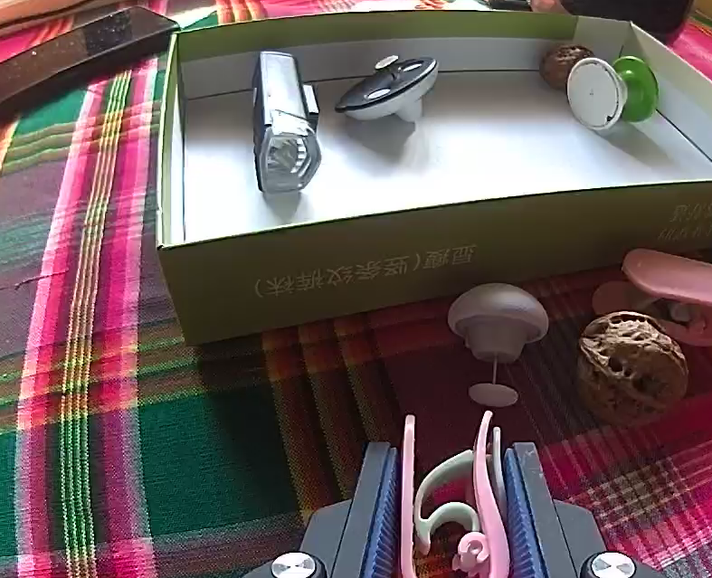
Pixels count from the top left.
depth at the walnut at column 564, row 64: 0.243 m
the black remote at column 42, row 76 distance from viewpoint: 0.252 m
further back: the green-sided box at column 412, row 266 or the bike light at column 283, row 126: the bike light
Euclidean distance the black remote at column 42, row 76 to the pink clip case at column 688, row 293: 0.312 m
true distance the green-sided box at column 412, row 266 to the grey mushroom-shaped tag at column 497, row 320: 0.027 m
measured depth of the pink clip case at column 688, row 293: 0.138 m
the grey mushroom-shaped tag at column 497, row 320 distance from lens: 0.133 m
farther from lens, the spot at pixel column 225, row 455 or the spot at pixel column 501, row 494: the spot at pixel column 225, row 455
